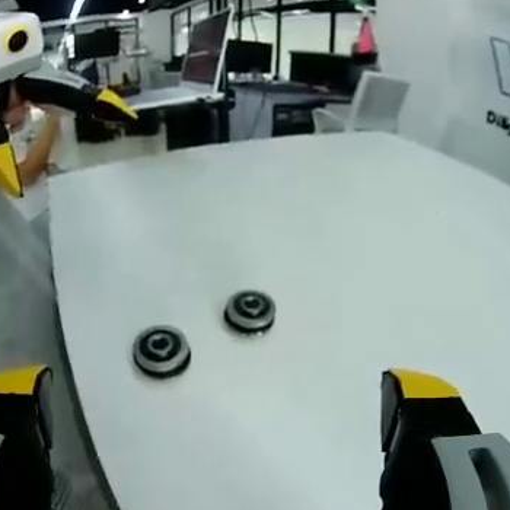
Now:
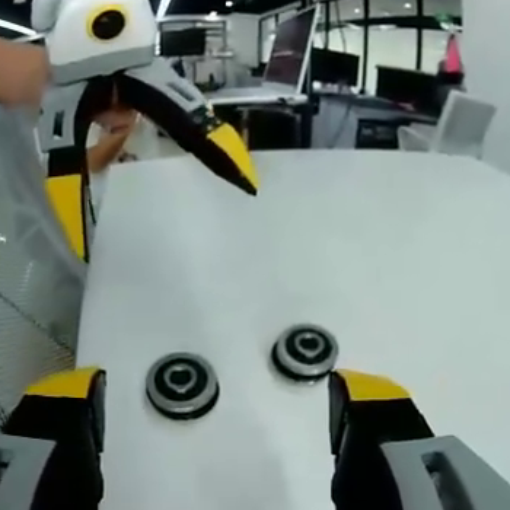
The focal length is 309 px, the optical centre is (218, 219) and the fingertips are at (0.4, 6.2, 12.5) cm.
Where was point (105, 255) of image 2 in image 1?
[65, 256]
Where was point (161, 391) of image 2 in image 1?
[146, 356]
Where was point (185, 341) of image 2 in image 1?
[154, 314]
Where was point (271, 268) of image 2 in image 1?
[210, 249]
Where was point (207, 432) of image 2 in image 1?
[187, 386]
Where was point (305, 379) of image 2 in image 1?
[254, 331]
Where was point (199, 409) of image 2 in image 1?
[178, 367]
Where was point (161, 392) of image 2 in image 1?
[146, 357]
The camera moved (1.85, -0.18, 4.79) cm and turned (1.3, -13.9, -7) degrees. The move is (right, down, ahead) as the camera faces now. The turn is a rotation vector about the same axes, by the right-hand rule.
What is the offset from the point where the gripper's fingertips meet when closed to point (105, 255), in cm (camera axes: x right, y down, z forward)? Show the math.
In image 1: (65, 256)
Lens distortion: too large to triangulate
Depth by eye ~ 30.1 cm
Right of the camera ~ -11.5 cm
Down from the camera ~ 3.7 cm
Offset = (right, down, depth) - fingertips = (-11.5, 3.7, 30.1) - (0.4, 6.2, 12.5) = (-11.9, -2.5, 17.6) cm
Would the fingertips close on that exact spot? no
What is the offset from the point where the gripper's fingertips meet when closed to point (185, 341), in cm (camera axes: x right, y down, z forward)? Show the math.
In image 1: (154, 314)
Lens distortion: too large to triangulate
Depth by eye ~ 21.1 cm
Right of the camera ~ -2.3 cm
Down from the camera ~ 8.9 cm
Offset = (right, down, depth) - fingertips = (-2.3, 8.9, 21.1) - (0.4, 6.2, 12.5) = (-2.7, 2.7, 8.6) cm
Would the fingertips close on that exact spot? no
